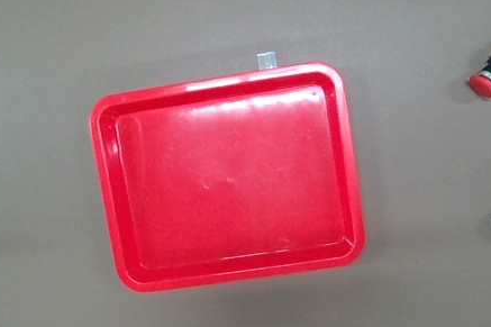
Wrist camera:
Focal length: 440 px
Question: the depth at the red tray at pixel (228, 173) in millimetres? Number only.
Answer: 591

Question: Before I pick it up, is the red tray at pixel (228, 173) wider than 720 millimeters?
Answer: no

